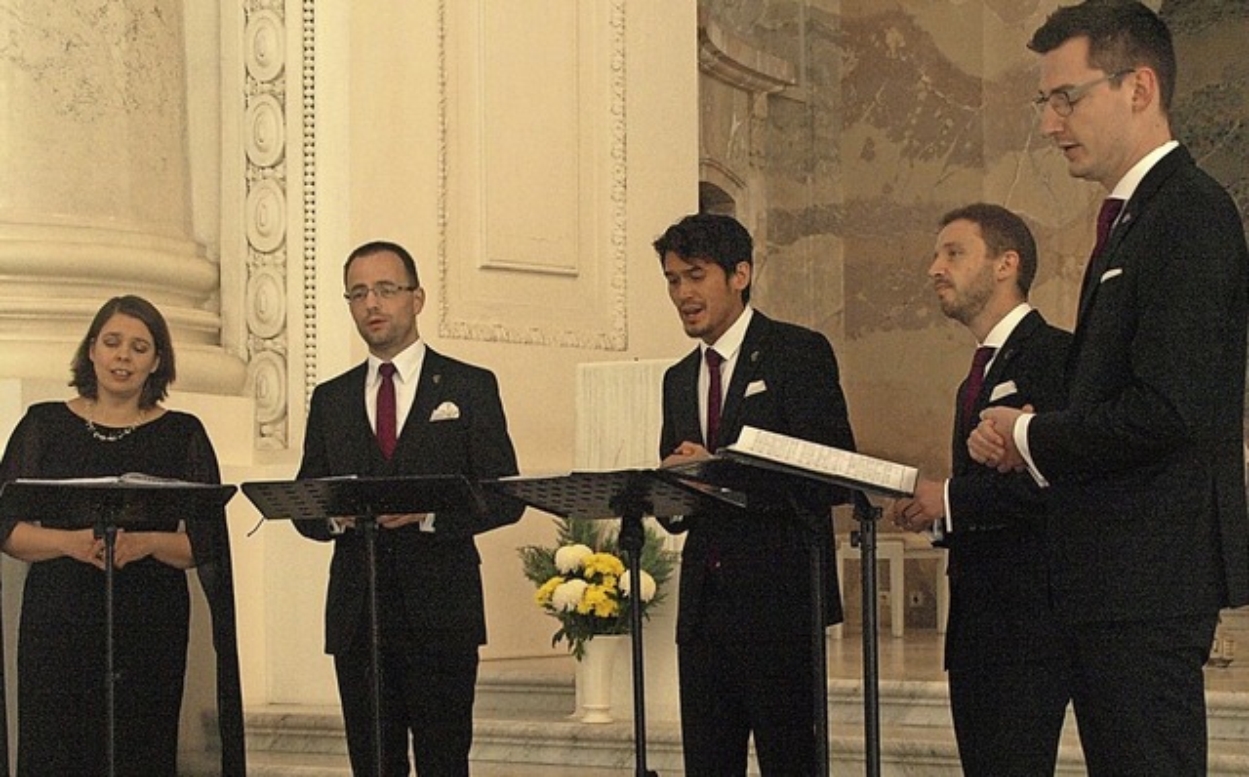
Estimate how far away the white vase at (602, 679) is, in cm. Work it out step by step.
Edge pixels: (605, 635), (588, 724)
True span ~ 31.7 cm
Span in pixels = sqrt((605 - 588)**2 + (724 - 635)**2) = 91 px
Focal length ~ 3620 px
Depth = focal length * true span / span in pixels = 3620 * 31.7 / 91 = 1261.0 cm
